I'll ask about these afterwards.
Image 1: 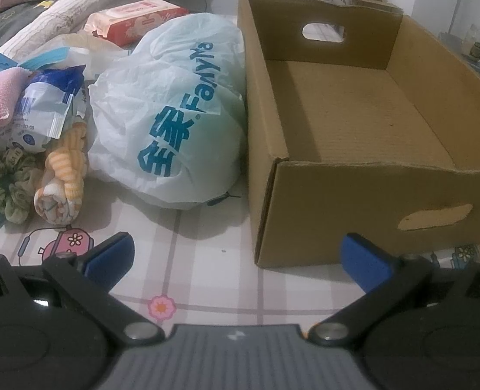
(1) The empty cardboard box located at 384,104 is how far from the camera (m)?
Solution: 0.449 meters
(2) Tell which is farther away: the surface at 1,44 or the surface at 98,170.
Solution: the surface at 1,44
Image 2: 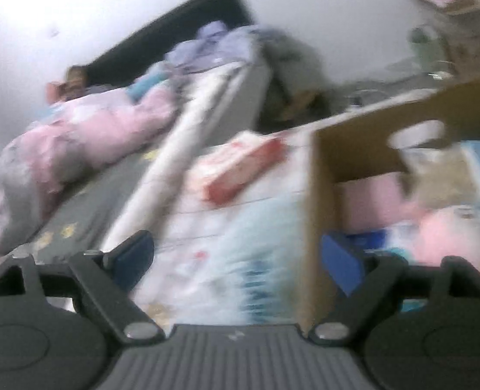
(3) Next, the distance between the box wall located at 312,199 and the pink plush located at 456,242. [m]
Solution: 0.150 meters
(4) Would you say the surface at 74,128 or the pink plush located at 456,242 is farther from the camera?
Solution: the surface at 74,128
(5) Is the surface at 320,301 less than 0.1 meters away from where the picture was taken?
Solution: nope
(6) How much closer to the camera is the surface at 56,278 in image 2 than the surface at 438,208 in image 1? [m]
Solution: 0.136 meters
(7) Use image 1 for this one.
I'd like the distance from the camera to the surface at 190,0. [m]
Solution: 1.810 meters
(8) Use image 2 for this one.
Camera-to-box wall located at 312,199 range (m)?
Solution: 0.320 meters
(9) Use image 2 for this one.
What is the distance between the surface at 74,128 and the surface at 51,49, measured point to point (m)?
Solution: 1.781 meters
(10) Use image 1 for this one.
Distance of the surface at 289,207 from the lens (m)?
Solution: 0.203 meters
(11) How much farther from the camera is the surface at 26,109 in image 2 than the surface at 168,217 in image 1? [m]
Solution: 2.415 meters
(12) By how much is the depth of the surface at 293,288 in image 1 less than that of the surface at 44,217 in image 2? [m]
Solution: 0.776 meters
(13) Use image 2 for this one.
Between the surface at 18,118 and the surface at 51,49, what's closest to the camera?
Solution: the surface at 51,49
